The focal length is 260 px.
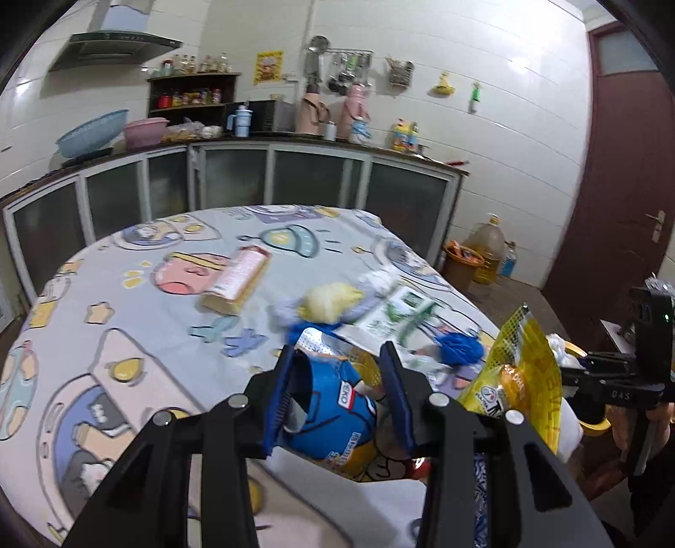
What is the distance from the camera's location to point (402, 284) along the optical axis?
0.412 meters

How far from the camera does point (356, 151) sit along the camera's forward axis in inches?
51.01

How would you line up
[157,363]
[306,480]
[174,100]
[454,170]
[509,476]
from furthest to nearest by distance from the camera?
[174,100], [454,170], [157,363], [306,480], [509,476]

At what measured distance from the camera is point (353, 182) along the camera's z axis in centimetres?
138.6

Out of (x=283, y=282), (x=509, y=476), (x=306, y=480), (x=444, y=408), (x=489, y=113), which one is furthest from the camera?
(x=489, y=113)

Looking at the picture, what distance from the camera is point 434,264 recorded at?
4.882ft

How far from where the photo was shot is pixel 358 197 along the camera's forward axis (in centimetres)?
141.3

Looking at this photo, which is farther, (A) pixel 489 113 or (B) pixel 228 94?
(B) pixel 228 94

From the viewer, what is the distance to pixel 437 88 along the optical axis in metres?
1.410

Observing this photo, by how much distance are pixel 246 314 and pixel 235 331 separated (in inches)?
1.43

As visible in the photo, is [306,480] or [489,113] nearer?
[306,480]

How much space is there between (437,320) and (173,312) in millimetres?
400

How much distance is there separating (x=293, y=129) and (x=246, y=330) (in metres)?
1.821

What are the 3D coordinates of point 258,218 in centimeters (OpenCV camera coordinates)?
(-20.8, -14.8, 65.7)

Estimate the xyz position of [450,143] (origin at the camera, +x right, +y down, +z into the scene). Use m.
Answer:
(0.821, -0.961, 1.605)

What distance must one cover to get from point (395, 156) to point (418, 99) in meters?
0.740

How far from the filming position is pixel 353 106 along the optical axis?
4.824 feet

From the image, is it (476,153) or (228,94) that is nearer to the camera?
(476,153)

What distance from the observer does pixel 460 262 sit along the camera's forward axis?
4.670ft

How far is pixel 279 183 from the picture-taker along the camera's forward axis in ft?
4.900

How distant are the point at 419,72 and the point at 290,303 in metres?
1.944

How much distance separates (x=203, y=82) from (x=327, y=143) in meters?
1.554

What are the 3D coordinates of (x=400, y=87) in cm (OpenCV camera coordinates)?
(45.1, -135.8, 149.8)
